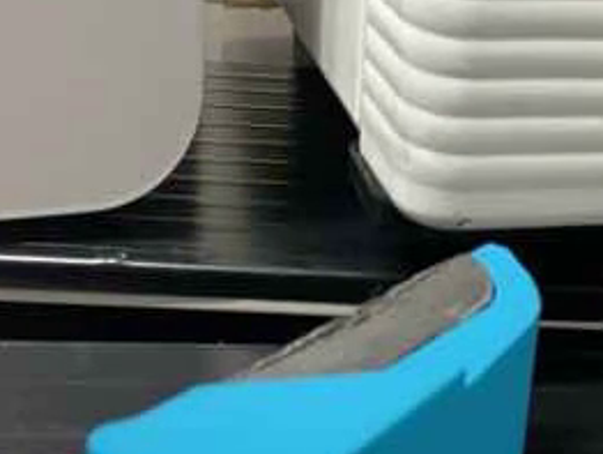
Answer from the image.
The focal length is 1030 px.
Q1. Let me know the depth of the surface at (295,383).
A1. 10.7 cm

Q2. Is the surface at (194,252) nearer to the point the photo was taken from than the surface at (468,404)? Answer yes or no.
A2. no

Q3. the surface at (521,56) vs the surface at (238,259), which is further away
A3. the surface at (238,259)

Q4. Guess how far the surface at (215,164) is from the lens.
A4. 35.8 cm

Q5. How much distance separates the camera from the surface at (100,134)?
A5. 29.0 cm

Q6. Give me the direct distance from the surface at (295,383) to the surface at (238,259).
A6. 19.7 cm

